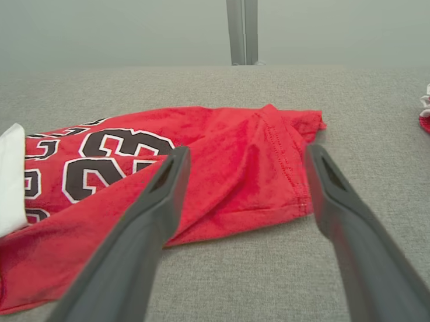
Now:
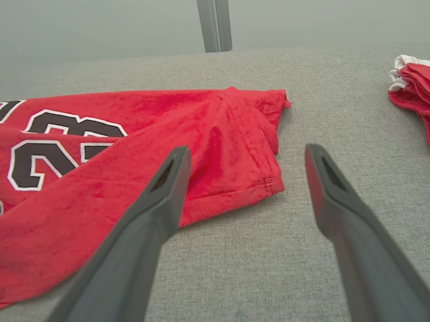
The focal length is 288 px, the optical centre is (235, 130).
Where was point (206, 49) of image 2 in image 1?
[233, 61]
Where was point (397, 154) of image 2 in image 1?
[427, 181]
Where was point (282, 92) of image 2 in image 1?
[318, 113]
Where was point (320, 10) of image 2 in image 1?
[348, 27]
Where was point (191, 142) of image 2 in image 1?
[231, 158]
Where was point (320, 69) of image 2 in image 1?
[349, 89]
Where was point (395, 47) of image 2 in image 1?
[426, 71]
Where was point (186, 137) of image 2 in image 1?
[223, 152]
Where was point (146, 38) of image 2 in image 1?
[175, 45]
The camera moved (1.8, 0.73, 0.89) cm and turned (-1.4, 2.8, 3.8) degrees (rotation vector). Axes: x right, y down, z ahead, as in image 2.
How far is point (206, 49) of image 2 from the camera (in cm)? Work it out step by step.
In image 1: (233, 61)
Lens distortion: small
Without the rotation = (233, 61) rotated by (1.4, -2.8, -3.8) degrees = (214, 54)
Shift in x = 214 - 206 = 8 px, too small to triangulate
Estimated depth ~ 76.8 cm
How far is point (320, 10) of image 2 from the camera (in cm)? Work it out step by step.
In image 1: (348, 27)
Lens distortion: small
Without the rotation = (348, 27) rotated by (1.4, -2.8, -3.8) degrees = (326, 14)
Shift in x = 326 - 320 = 6 px, too small to triangulate
Estimated depth ~ 69.1 cm
